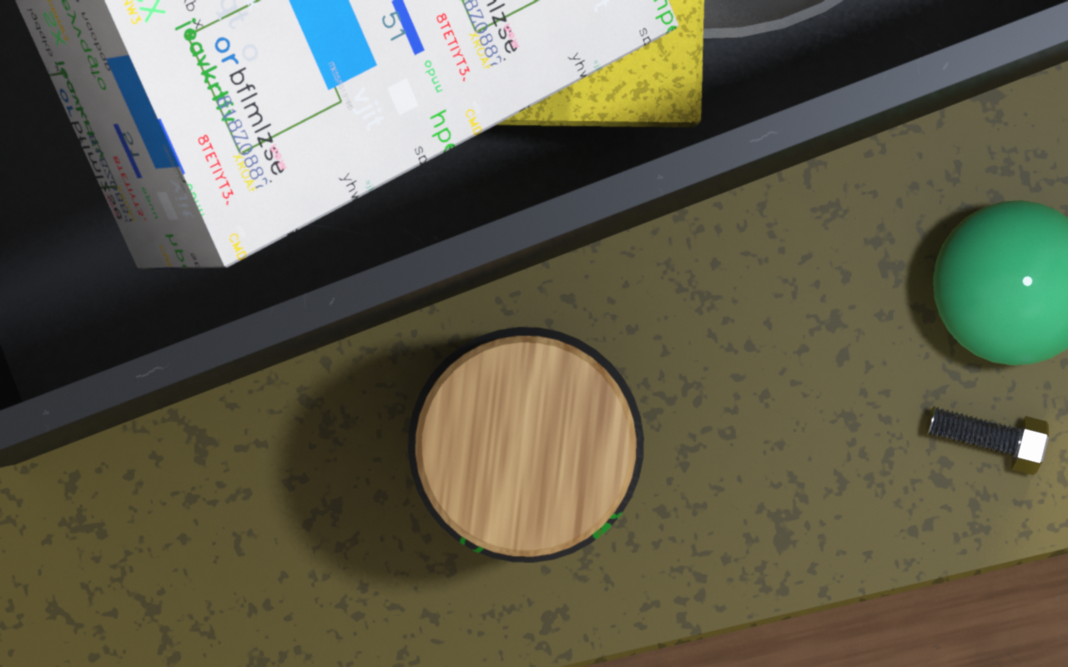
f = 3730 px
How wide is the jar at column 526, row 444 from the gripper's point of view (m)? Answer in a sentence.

The jar at column 526, row 444 measures 0.071 metres across.

